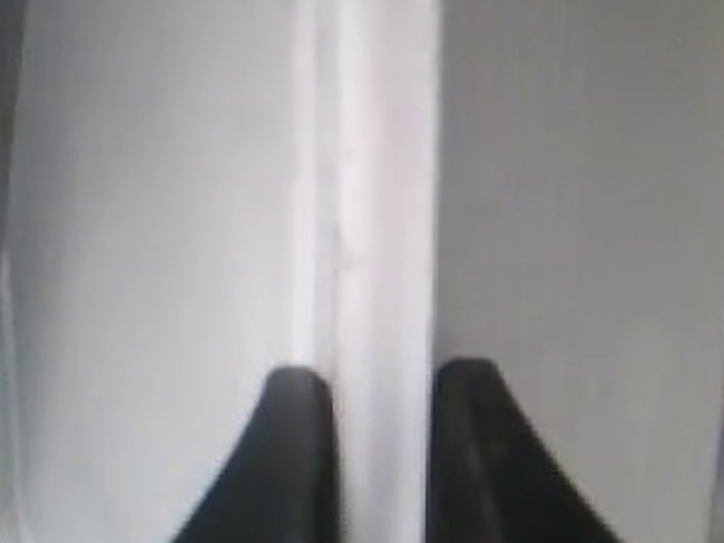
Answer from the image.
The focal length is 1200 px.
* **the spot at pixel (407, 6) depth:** 4.4 in
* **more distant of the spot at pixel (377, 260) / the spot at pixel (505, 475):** the spot at pixel (377, 260)
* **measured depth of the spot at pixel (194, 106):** 5.9 in
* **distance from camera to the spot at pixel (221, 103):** 5.7 in
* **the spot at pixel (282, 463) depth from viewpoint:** 3.8 in
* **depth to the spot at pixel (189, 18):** 5.8 in
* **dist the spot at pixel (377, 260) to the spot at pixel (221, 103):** 1.5 in
